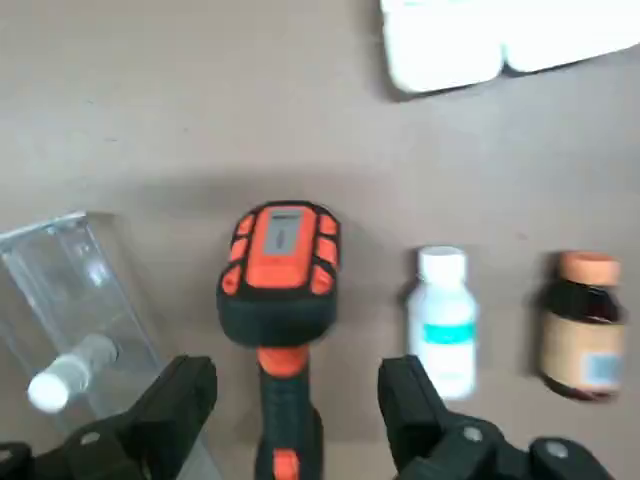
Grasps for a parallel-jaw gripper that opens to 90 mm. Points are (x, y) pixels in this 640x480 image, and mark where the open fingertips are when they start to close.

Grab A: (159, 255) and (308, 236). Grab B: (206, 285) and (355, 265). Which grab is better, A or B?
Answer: B

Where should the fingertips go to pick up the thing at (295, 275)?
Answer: [[206, 276], [355, 268]]

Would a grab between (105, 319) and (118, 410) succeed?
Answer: No

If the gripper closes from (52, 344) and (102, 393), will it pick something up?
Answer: Yes

